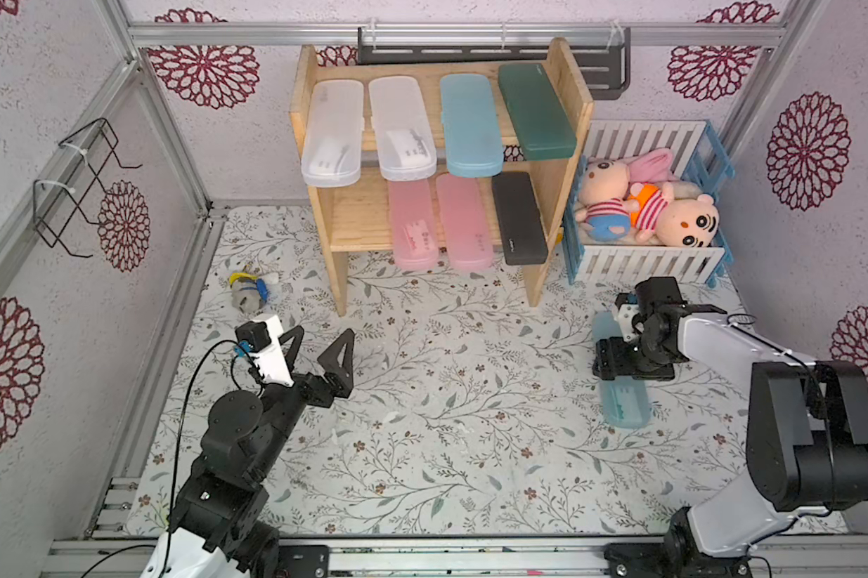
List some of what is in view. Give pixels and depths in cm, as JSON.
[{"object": "black pencil case", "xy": [521, 226], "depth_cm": 89.6}, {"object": "small toy figure", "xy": [249, 293], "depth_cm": 101.8}]
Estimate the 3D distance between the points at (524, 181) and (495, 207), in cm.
7.5
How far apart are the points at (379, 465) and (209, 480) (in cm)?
32.8
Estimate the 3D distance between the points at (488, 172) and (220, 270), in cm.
70.3
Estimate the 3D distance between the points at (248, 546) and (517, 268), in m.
0.71
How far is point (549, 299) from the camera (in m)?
1.07
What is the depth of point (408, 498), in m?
0.83
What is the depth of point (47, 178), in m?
0.76
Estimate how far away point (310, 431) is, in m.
0.89
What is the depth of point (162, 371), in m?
0.98
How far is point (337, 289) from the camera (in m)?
0.97
